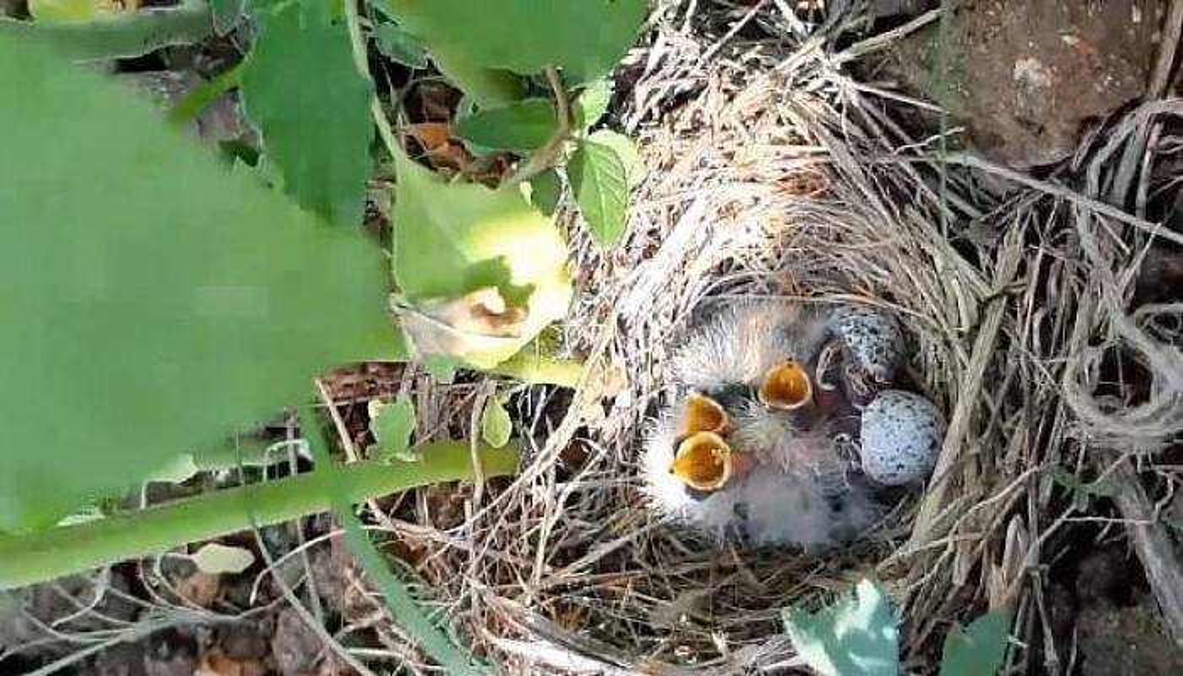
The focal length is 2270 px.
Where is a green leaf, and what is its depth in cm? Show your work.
Pixel: (474, 267)
Edges: (399, 156), (524, 343)
Size in pixels = √((524 − 399)² + (343 − 156)²) = 225 px
True size ≈ 3.2 cm
Depth = focal length × true size / size in pixels = 2270 × 3.2 / 225 = 32.3 cm
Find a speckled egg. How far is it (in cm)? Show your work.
Pixel: (901, 438)
Edges: (893, 485), (908, 392)
Size in pixels = √((908 − 893)² + (485 − 392)²) = 94 px
True size ≈ 1.7 cm
Depth = focal length × true size / size in pixels = 2270 × 1.7 / 94 = 41.1 cm
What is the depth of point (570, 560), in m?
0.441
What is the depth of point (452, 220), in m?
0.323
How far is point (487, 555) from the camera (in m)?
0.437
